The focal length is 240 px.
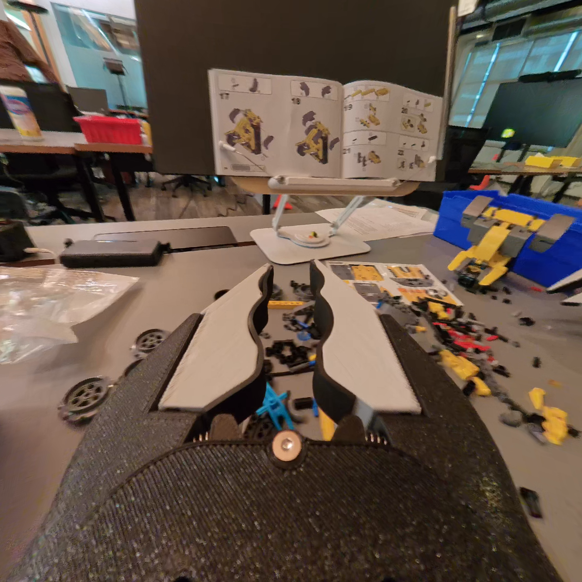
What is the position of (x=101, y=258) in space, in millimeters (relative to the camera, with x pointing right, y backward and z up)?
(-287, -369, 49)

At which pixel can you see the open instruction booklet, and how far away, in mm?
(324, 125), 354 mm

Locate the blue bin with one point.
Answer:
(456, 214)

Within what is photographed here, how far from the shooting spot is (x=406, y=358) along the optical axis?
7.7 centimetres

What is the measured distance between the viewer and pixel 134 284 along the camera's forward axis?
352 millimetres

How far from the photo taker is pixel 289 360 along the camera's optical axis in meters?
0.25

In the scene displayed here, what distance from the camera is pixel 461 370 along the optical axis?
0.26 m

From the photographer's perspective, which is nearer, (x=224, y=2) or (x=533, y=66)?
(x=224, y=2)

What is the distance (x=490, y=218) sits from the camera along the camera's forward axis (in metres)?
0.40

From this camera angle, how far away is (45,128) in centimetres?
190.3

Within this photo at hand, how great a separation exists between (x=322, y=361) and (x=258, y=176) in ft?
1.10

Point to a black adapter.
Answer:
(110,253)

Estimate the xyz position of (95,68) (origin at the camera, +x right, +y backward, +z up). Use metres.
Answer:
(-3.254, -4.068, 3.704)

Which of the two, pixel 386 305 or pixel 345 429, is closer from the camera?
pixel 345 429

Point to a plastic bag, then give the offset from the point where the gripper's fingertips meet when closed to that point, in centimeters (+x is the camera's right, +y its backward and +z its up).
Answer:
(47, 299), offset (-26.3, -11.1, -2.3)

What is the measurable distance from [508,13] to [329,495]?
280.07 inches

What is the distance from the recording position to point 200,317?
0.09m

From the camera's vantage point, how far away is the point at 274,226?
1.652 ft

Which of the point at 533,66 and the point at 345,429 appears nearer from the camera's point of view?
the point at 345,429

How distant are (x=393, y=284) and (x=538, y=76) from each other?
6.48m

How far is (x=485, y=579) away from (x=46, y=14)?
6821 millimetres
